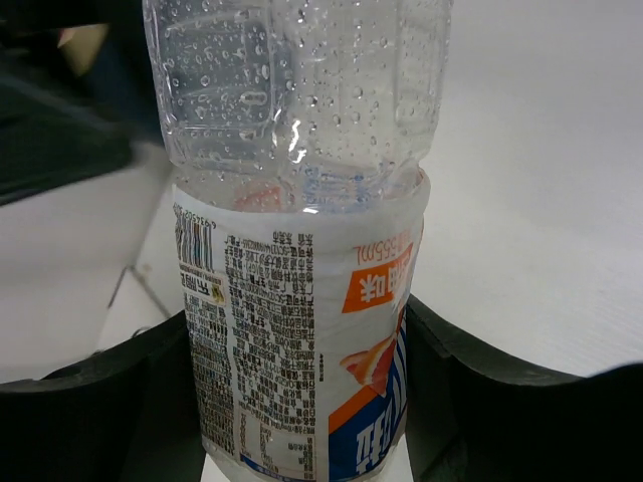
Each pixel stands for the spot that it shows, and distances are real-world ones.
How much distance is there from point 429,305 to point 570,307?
0.382 ft

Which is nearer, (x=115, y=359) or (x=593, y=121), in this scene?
(x=115, y=359)

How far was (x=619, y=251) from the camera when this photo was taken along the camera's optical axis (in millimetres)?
291

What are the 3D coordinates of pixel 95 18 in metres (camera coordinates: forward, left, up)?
(0.202, 0.117, 0.116)

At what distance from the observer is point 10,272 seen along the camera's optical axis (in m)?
0.65

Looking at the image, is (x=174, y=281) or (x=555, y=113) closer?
(x=555, y=113)

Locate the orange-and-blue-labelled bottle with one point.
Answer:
(291, 122)

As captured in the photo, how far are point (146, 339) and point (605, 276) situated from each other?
0.32 meters

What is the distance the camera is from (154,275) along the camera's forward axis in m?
0.71

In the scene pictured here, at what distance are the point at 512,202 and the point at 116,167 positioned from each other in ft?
1.05

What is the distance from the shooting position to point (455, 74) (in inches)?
15.67

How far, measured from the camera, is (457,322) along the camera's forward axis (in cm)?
35.8

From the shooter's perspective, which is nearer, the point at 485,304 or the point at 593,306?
the point at 593,306

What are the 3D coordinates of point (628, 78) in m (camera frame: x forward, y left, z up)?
(0.304, -0.236, 0.128)

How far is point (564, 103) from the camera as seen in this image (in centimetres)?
33.0

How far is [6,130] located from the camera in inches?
4.63

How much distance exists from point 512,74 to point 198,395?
1.262ft

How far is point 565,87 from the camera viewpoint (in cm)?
33.2
